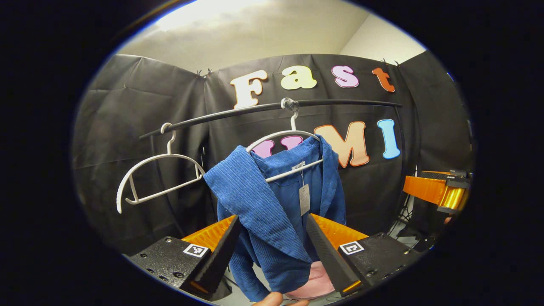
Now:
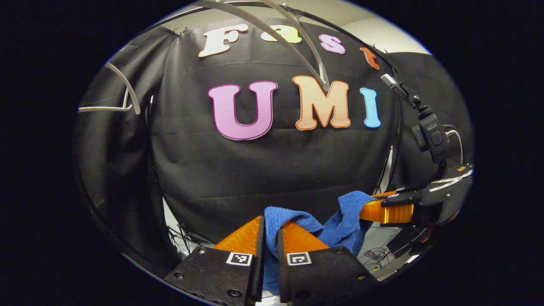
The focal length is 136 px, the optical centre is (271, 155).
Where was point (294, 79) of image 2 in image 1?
[315, 130]
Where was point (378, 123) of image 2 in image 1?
[397, 152]
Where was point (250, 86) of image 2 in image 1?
[282, 141]
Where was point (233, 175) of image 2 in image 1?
hidden
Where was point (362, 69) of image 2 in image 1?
[378, 98]
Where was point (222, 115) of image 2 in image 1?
hidden
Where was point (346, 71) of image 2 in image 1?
[361, 107]
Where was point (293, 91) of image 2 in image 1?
[316, 141]
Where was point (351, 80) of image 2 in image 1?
[367, 117]
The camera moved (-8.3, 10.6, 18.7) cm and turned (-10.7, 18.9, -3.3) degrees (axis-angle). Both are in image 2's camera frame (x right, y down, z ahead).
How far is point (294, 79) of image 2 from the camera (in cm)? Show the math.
In image 1: (315, 130)
Lens distortion: too large to triangulate
Depth by eye ≈ 50.6 cm
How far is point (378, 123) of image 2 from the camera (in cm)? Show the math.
In image 1: (397, 152)
Lens distortion: too large to triangulate
Depth by eye ≈ 63.3 cm
